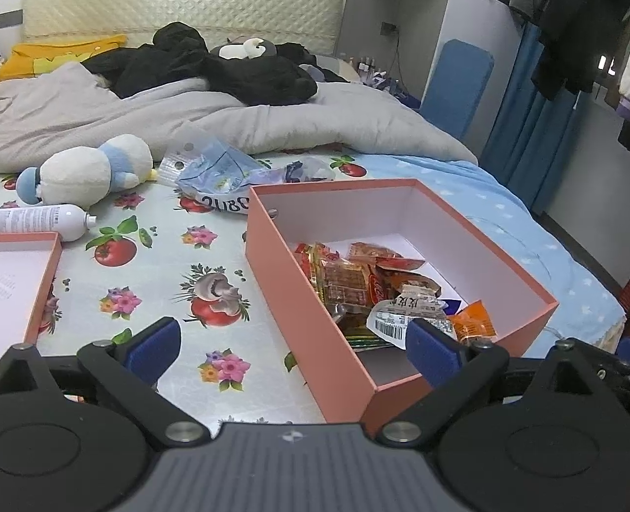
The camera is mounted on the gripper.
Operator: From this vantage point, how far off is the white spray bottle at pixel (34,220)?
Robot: about 44.4 cm
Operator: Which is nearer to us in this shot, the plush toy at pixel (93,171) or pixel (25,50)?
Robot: the plush toy at pixel (93,171)
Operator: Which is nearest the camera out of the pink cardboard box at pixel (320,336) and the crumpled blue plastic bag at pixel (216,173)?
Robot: the pink cardboard box
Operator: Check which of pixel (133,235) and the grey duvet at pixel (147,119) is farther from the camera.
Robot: the grey duvet at pixel (147,119)
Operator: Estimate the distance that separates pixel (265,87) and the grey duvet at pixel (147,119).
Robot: about 35.7 cm
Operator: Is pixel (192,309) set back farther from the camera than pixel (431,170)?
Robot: no
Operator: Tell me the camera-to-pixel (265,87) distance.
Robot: about 91.4 cm
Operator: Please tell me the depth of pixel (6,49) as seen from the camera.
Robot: about 123.8 cm
